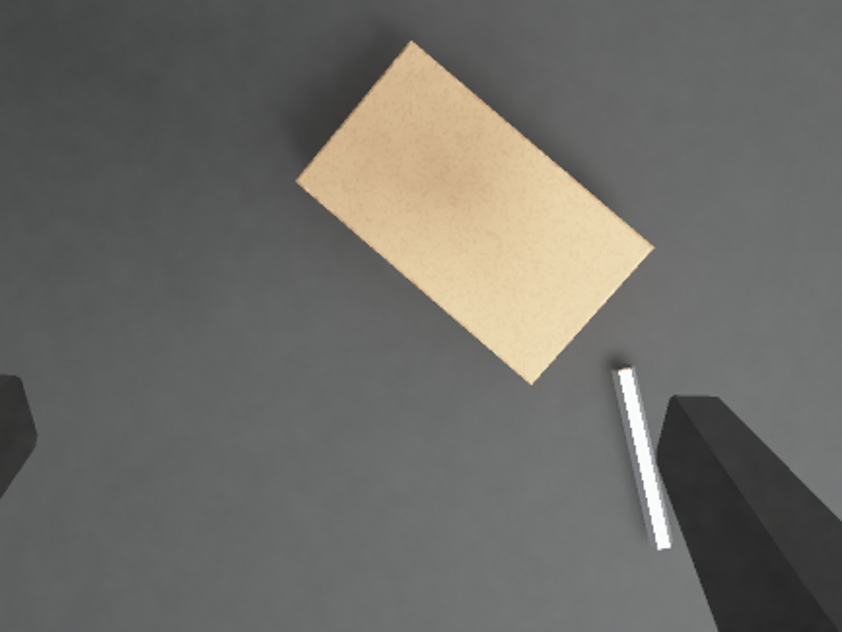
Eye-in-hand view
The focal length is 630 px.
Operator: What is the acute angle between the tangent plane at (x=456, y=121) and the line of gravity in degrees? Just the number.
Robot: 90
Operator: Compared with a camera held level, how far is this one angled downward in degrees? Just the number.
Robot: 80
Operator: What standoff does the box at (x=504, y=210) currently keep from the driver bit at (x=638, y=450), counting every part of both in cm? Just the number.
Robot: 2
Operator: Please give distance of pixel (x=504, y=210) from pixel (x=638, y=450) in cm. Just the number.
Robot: 8
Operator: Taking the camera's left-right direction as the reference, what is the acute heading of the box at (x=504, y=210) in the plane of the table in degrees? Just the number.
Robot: 40
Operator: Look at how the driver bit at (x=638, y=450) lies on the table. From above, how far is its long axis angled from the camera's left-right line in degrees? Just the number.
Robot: 77
